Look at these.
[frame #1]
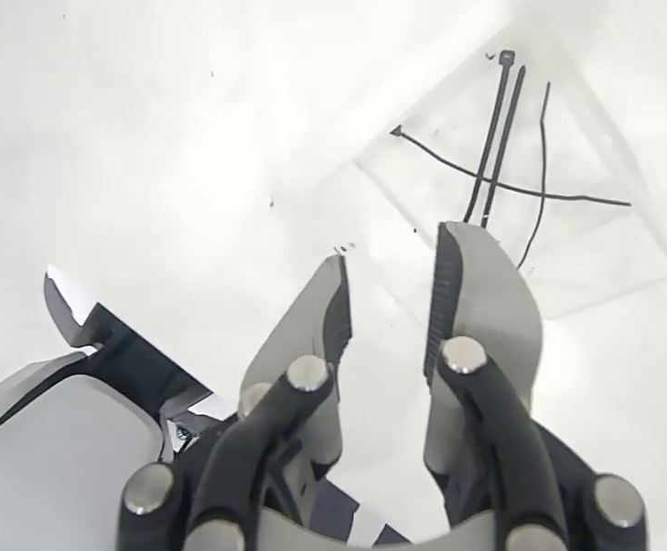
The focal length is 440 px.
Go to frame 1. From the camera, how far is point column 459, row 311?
98 mm
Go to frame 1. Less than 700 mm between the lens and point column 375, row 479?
yes
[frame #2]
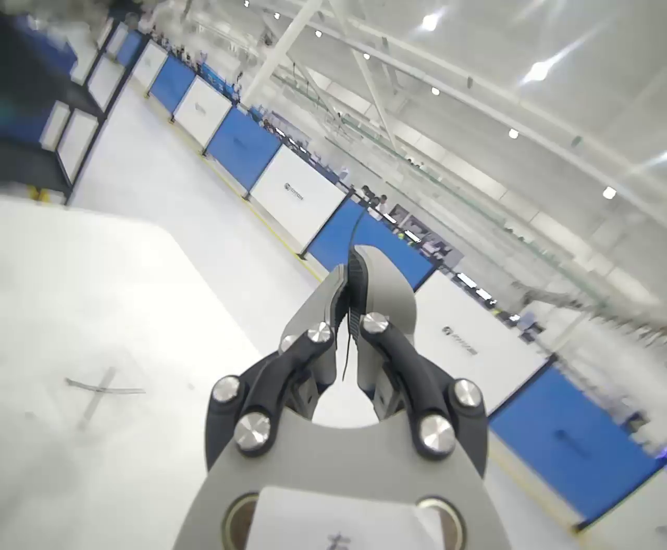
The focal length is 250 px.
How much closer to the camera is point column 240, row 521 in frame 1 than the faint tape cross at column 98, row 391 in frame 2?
252 mm
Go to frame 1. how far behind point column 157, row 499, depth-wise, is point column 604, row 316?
111 mm
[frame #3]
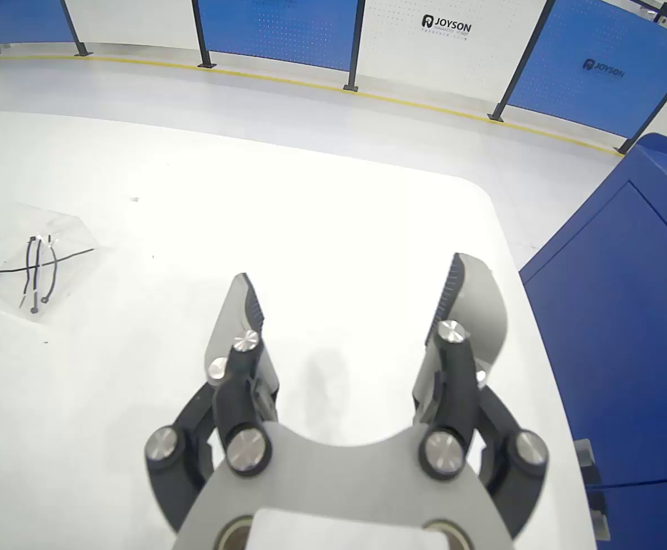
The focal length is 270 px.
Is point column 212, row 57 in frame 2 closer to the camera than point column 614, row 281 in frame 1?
no
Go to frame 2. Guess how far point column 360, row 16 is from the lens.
3878 mm
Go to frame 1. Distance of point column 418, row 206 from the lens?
186 mm
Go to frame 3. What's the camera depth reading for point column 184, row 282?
260 mm
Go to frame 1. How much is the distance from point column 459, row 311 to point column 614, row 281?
115 mm
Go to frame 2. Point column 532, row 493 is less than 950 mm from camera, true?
no
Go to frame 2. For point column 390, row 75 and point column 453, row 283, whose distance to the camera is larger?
point column 390, row 75
